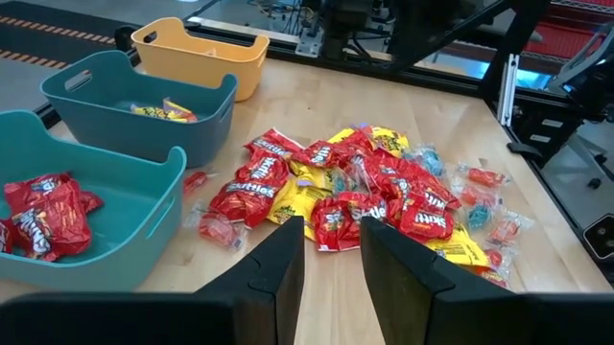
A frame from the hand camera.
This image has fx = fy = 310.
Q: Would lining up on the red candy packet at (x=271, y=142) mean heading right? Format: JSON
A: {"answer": false}
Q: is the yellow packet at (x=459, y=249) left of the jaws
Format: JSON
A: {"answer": false}
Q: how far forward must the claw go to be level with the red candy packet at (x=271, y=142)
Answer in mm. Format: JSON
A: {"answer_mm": 338}
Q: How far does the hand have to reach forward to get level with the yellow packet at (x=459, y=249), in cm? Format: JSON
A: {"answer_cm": 19.3}
